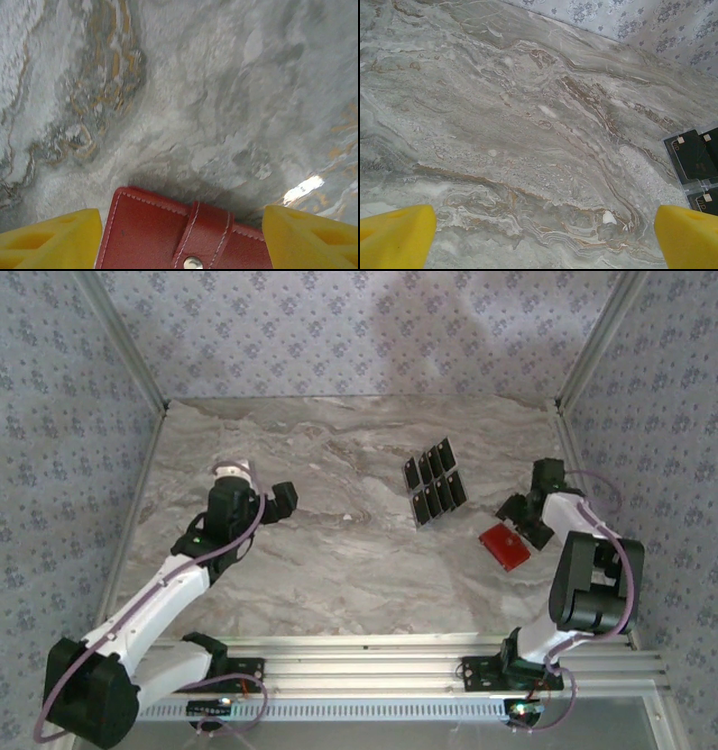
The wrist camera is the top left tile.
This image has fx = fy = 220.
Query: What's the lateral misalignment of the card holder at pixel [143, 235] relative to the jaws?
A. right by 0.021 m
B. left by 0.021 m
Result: B
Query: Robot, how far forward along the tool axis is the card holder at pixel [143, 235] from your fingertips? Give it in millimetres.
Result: 16 mm.
